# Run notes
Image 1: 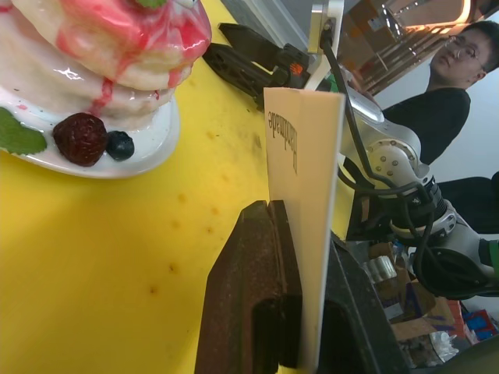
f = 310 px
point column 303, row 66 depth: 28.3 cm
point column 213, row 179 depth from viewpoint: 20.4 cm
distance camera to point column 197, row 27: 13.4 cm
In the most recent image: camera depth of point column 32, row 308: 9.7 cm
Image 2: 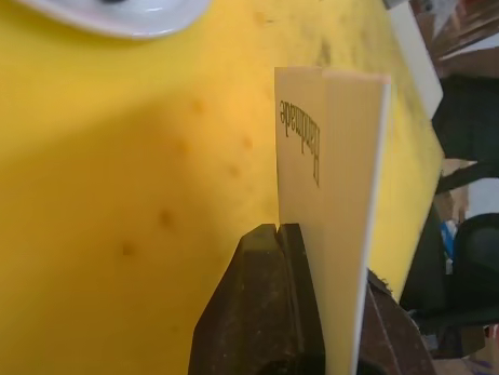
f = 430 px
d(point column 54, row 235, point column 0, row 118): 2.7 cm
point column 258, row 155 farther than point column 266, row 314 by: 9.7 cm
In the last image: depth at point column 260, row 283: 6.9 cm
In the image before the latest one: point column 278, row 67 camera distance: 29.0 cm
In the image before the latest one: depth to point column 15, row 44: 10.7 cm
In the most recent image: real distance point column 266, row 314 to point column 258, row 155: 10.2 cm
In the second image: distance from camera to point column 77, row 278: 9.0 cm
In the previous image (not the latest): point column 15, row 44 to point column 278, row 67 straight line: 22.3 cm
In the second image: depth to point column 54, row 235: 8.9 cm
